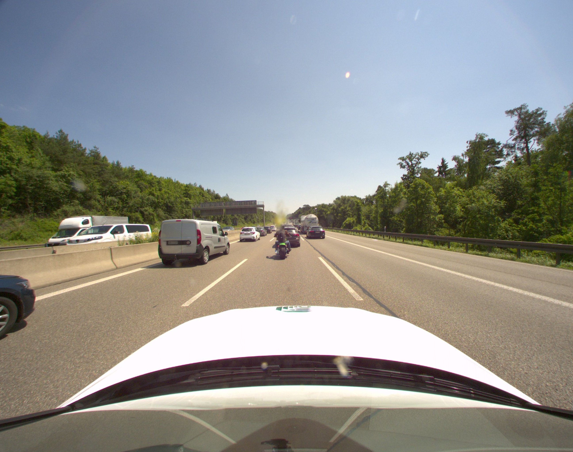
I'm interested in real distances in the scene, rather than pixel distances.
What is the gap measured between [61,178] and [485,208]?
2280 inches

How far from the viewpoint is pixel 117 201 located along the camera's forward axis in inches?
1738

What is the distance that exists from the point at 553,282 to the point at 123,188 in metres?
61.7

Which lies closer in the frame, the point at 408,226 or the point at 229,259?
the point at 229,259

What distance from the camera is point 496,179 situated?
97.8ft

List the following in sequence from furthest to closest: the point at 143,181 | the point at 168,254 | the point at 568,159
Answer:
the point at 143,181 > the point at 568,159 > the point at 168,254

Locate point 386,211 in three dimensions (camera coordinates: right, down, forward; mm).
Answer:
(19721, -2595, 44228)

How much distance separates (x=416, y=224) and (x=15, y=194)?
184 feet

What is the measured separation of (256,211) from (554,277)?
204ft

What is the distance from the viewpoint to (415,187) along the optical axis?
33034mm

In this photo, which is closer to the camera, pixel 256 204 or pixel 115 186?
pixel 115 186

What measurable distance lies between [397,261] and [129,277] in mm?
9679

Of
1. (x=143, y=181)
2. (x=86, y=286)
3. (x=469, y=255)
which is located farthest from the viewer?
(x=143, y=181)

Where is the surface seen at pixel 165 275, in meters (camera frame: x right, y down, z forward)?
(-4.01, 1.62, 6.87)

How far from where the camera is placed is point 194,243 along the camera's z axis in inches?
331

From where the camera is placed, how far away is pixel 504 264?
791 cm

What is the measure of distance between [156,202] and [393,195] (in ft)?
187

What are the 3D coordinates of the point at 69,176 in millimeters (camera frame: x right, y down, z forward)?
(-35505, -7733, 34450)

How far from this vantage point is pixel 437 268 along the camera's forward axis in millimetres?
7145

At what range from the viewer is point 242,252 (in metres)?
12.8

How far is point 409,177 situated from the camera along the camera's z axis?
173 feet

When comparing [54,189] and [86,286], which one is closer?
[86,286]

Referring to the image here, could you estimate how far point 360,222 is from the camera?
6512 cm
